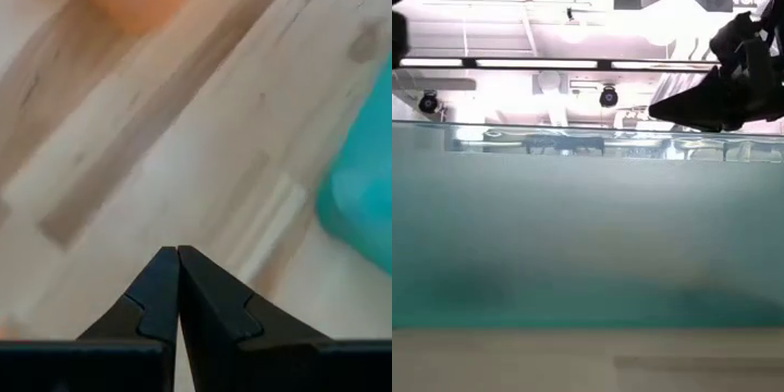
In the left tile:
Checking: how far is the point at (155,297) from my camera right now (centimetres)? Its depth is about 7.2cm.
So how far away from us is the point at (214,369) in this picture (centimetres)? That's 7.1cm.
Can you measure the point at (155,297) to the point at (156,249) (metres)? 0.126m
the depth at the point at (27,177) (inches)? About 7.1in from the camera.
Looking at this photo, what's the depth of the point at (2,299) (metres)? The camera is 0.168m from the point at (2,299).
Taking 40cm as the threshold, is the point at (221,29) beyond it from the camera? no
